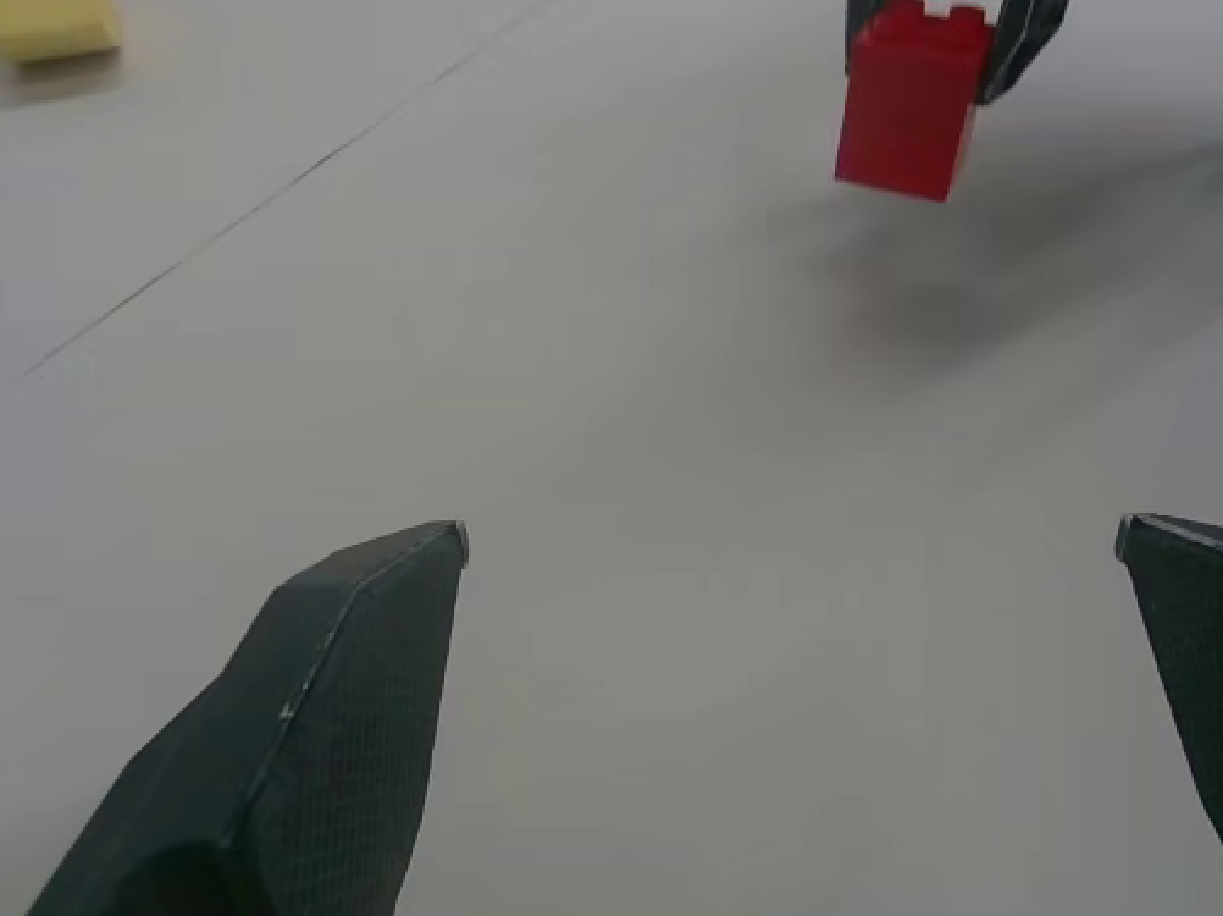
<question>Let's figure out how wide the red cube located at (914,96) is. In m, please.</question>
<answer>0.035 m</answer>
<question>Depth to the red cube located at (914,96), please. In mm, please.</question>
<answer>260 mm</answer>
